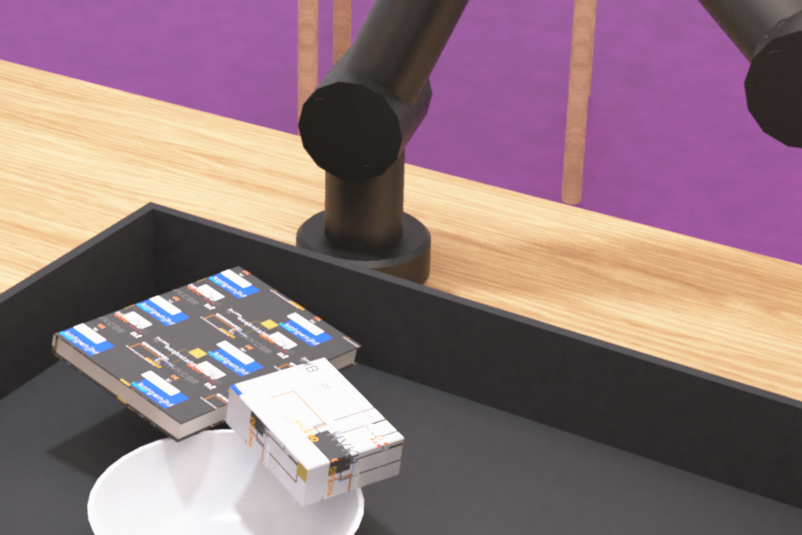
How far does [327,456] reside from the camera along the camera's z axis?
133.7cm

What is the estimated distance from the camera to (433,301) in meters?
1.525

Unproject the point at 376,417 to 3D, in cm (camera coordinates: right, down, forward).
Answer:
(-1.5, 9.1, 137.5)

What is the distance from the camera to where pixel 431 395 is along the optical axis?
1546 mm

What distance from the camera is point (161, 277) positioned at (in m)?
1.649

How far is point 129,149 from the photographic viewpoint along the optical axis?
1.891 meters

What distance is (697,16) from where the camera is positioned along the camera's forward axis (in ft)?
12.697

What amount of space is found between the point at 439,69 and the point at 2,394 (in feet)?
7.121

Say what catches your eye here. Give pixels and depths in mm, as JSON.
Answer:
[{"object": "box", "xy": [314, 431], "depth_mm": 1355}]

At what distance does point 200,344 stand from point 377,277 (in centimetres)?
14.0

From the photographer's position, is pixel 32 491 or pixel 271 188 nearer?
pixel 32 491

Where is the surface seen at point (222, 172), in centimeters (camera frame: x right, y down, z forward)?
(-14.6, -7.8, 185.6)

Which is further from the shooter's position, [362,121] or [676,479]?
[362,121]

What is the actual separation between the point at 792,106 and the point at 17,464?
0.540 m

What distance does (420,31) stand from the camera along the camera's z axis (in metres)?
1.574

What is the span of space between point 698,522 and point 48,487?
41.1 cm

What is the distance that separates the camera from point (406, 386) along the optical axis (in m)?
1.556

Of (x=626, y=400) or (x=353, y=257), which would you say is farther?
(x=353, y=257)
